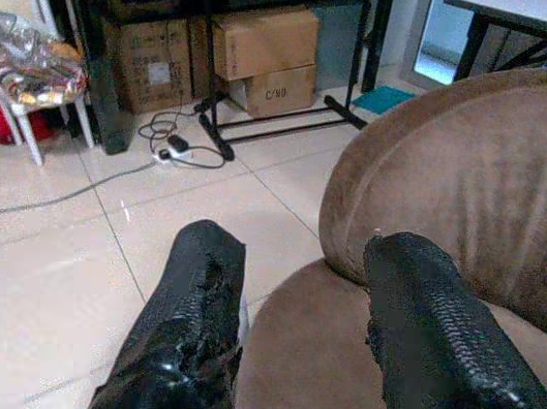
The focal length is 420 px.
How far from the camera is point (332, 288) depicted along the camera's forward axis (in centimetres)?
68.2

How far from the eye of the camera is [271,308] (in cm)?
66.8

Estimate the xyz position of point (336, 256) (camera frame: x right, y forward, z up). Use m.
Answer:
(0.101, 0.673, -0.084)

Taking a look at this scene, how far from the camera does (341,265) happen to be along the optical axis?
0.678 m

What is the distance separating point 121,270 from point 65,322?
202 mm

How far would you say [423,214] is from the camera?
61.9 centimetres

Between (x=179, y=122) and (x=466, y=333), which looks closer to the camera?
(x=466, y=333)

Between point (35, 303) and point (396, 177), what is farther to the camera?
point (35, 303)

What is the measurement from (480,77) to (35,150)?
1.494 m

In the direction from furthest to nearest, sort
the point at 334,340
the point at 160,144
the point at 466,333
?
1. the point at 160,144
2. the point at 334,340
3. the point at 466,333

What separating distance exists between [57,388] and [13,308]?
0.286m

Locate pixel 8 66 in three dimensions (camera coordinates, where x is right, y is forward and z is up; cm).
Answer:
(-87.8, 140.0, 45.8)

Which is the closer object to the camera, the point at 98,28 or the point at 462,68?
the point at 462,68

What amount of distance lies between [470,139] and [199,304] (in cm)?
61.2

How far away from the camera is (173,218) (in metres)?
1.375

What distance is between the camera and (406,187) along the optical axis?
1.989ft

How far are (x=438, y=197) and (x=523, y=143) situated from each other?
0.443 feet

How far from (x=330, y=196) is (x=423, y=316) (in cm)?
58.9

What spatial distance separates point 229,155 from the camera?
1.646 meters

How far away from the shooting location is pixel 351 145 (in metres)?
0.646

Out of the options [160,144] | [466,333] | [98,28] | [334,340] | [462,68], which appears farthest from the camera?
[160,144]

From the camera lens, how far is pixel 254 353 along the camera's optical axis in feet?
1.972

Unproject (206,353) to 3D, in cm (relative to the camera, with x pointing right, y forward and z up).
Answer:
(-1.0, 6.4, -2.3)
